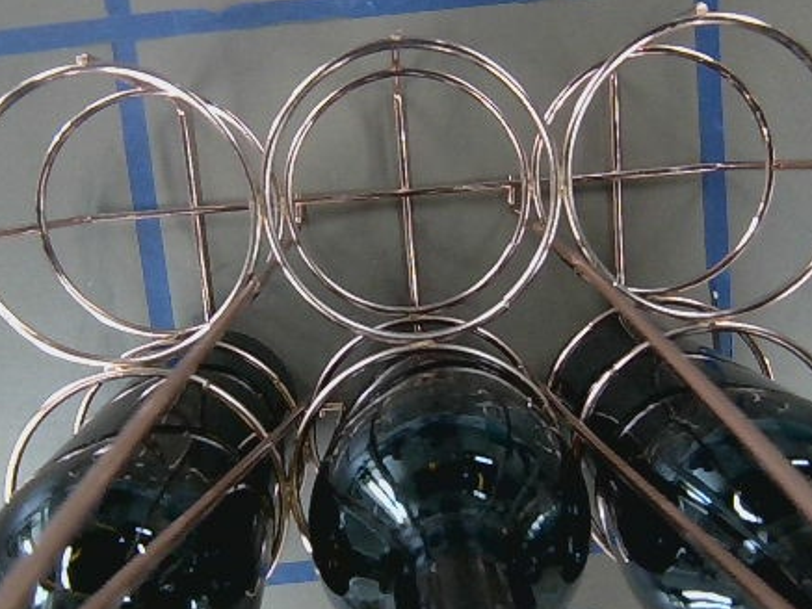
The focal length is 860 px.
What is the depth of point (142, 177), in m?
0.36
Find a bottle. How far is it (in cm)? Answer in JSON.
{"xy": [448, 505], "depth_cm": 19.4}
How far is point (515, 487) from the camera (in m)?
0.20
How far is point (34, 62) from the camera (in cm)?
34.9
